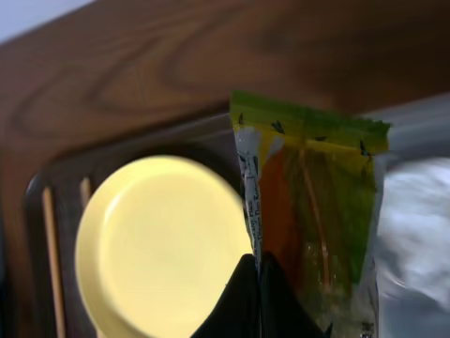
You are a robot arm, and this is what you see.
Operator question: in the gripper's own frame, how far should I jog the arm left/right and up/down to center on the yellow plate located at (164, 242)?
3.2 inches to the left / 4.2 inches down.

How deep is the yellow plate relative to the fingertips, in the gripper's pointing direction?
6.0 inches.

